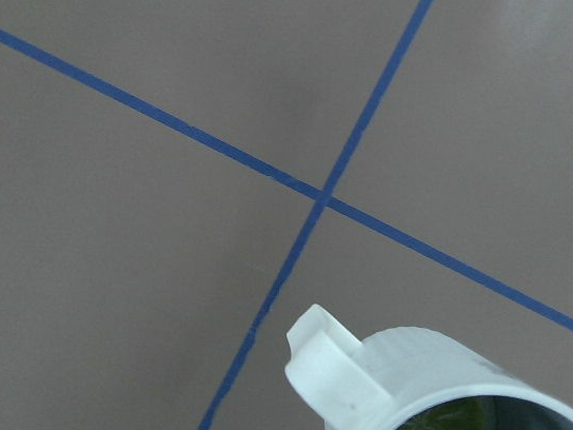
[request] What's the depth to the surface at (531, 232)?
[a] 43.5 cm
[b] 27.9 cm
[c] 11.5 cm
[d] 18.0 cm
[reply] [a]
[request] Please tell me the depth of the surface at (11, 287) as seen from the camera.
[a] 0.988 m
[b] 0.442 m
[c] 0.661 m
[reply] [b]
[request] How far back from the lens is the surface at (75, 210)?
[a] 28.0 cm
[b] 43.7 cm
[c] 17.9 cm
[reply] [b]
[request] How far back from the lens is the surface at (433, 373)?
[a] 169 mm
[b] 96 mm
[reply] [a]
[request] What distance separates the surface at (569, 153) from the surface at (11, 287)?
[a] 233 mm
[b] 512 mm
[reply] [b]
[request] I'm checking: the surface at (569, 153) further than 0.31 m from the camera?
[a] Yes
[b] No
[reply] [a]
